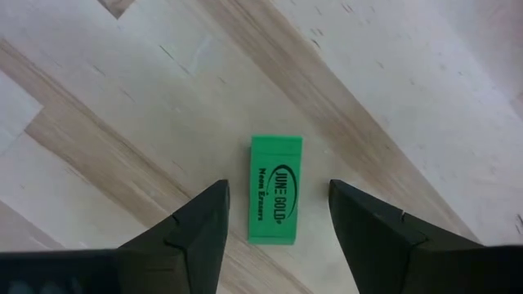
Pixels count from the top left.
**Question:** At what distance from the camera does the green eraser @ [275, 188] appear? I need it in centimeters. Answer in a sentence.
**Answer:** From the viewpoint of this photo, the green eraser @ [275, 188] is 10.5 cm away.

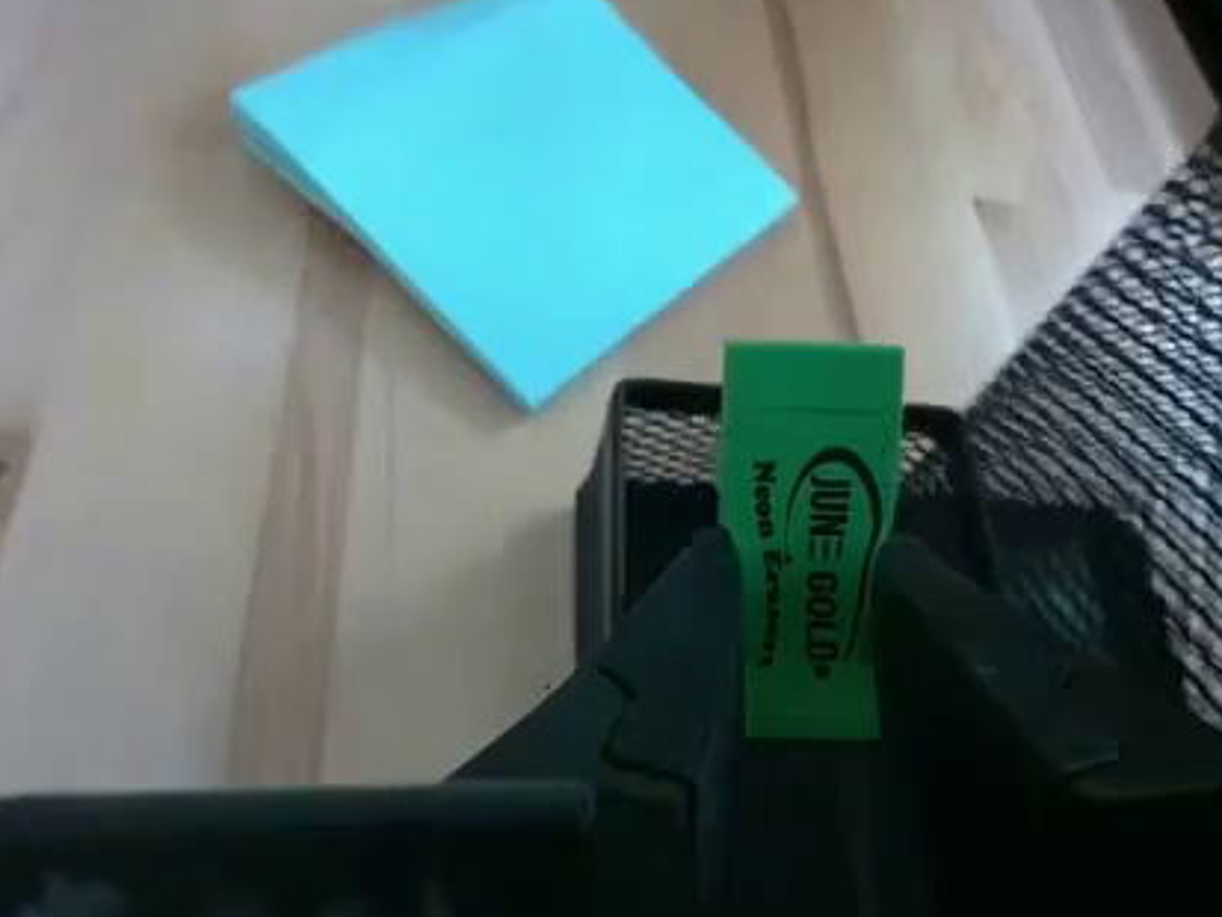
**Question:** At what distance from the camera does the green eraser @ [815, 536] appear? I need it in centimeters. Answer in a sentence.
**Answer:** From the viewpoint of this photo, the green eraser @ [815, 536] is 10.3 cm away.

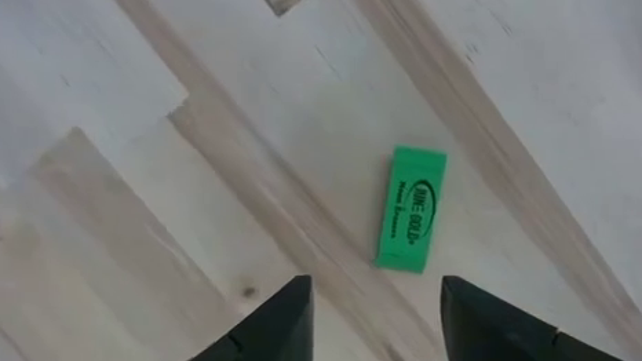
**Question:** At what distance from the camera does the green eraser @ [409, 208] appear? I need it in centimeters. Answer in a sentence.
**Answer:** From the viewpoint of this photo, the green eraser @ [409, 208] is 17.0 cm away.

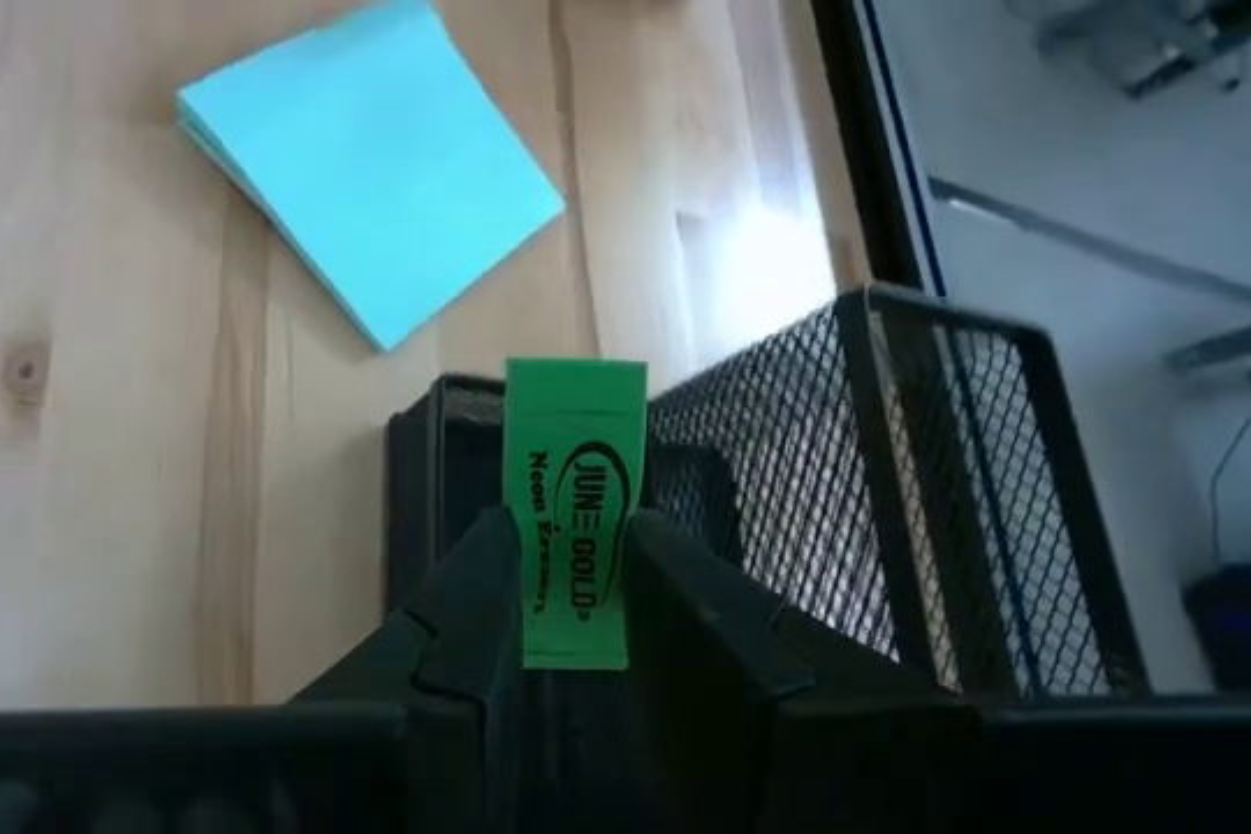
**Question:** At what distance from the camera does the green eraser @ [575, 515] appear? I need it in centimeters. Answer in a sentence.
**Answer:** From the viewpoint of this photo, the green eraser @ [575, 515] is 10.3 cm away.

